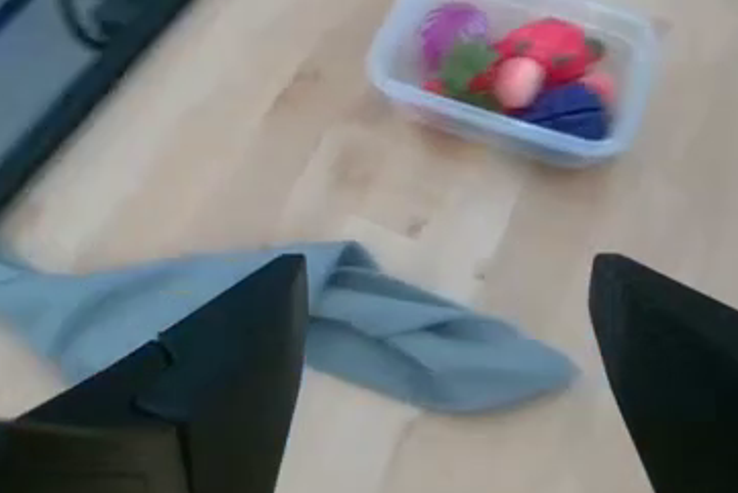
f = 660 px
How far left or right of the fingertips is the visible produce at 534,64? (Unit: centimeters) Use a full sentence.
The arm's lateral step to align the jaws with the visible produce at 534,64 is 8.0 centimetres right.

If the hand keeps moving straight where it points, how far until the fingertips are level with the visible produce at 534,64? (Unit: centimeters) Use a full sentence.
Counting only the direction the gripper points, the visible produce at 534,64 is ahead of the jaw tips by 33.3 centimetres.

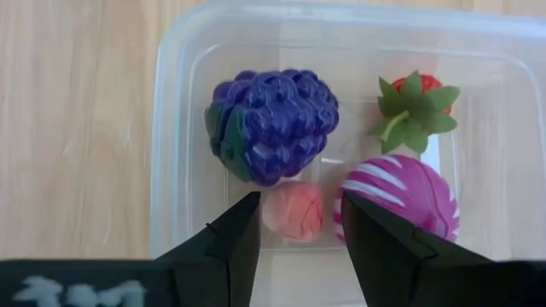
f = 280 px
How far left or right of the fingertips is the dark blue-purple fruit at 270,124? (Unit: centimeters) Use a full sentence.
The arm's lateral step to align the jaws with the dark blue-purple fruit at 270,124 is 1.2 centimetres left.

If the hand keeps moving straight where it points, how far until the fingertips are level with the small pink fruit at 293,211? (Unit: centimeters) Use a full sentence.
Counting only the direction the gripper points, the small pink fruit at 293,211 is ahead of the jaw tips by 0.7 centimetres.

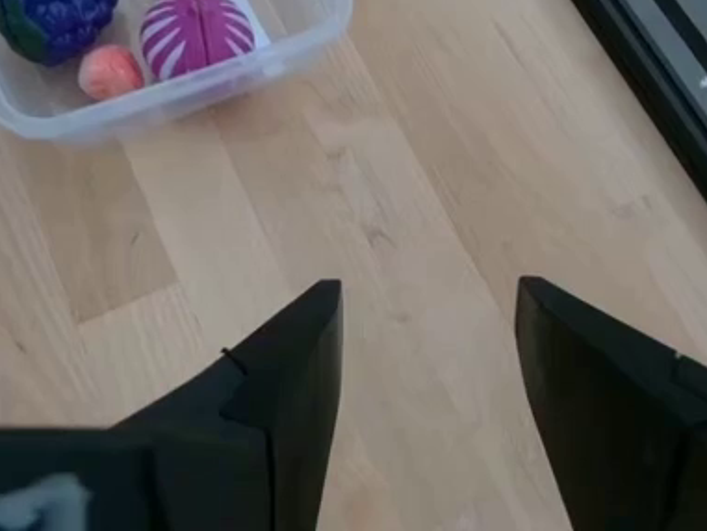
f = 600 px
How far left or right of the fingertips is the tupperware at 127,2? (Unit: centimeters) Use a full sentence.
The arm's lateral step to align the jaws with the tupperware at 127,2 is 14.3 centimetres left.

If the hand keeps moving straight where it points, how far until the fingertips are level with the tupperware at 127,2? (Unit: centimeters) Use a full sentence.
Counting only the direction the gripper points, the tupperware at 127,2 is ahead of the jaw tips by 24.5 centimetres.

